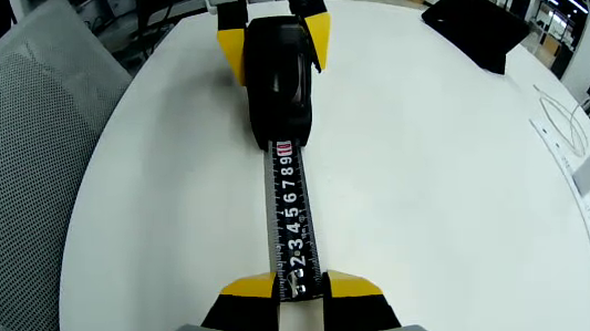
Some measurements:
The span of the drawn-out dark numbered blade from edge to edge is 2.2 centimeters.
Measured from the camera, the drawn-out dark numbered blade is 13.0 centimeters away.
